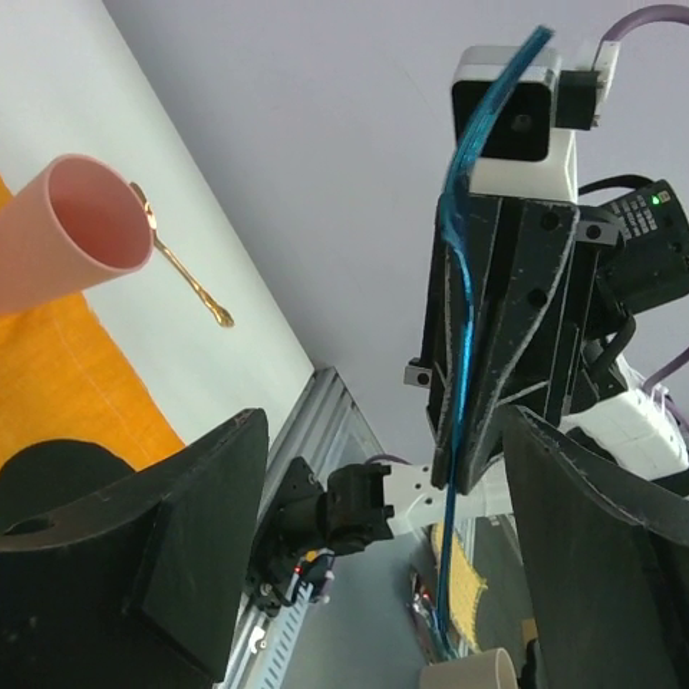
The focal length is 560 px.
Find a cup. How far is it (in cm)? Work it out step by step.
Location: (53, 259)
Edge pixels: (27, 184), (67, 294)
Apparent size = √((67 − 27)² + (294 − 184)²) = 117 px
Real size ≈ 7.9 cm
Depth = focal length × real size ÷ apparent size = 560 × 7.9 ÷ 117 = 37.8 cm
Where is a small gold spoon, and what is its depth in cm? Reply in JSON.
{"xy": [217, 309], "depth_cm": 68.6}
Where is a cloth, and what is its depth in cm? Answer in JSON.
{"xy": [6, 383], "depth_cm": 41.4}
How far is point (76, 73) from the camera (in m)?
0.590
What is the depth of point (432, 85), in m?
0.687
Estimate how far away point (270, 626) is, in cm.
59.4
